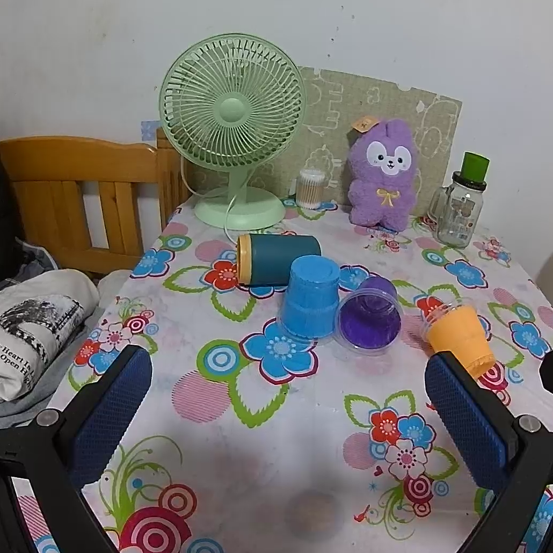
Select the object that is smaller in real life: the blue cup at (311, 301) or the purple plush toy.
blue cup
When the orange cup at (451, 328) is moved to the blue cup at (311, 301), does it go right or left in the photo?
left
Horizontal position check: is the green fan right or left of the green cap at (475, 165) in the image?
left
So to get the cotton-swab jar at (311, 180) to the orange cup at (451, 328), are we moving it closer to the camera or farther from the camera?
closer
